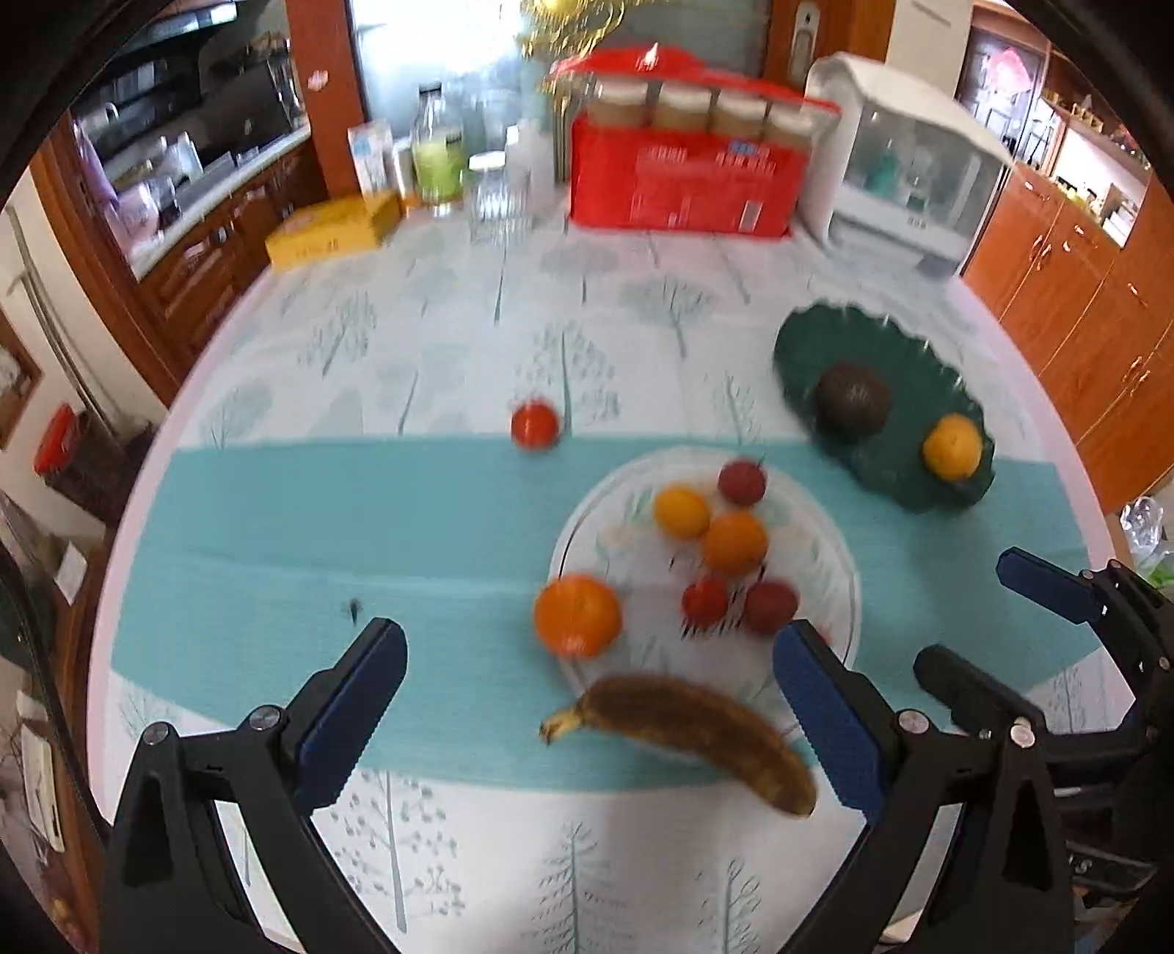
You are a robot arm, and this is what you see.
If this image were displayed mirrored, would the part of the green plate at pixel [821, 336] show up on the right or left half?
left

If something struck the green plate at pixel [821, 336] on its right as seen in the photo, would the green plate at pixel [821, 336] move toward the edge or the middle of the frame?
the middle

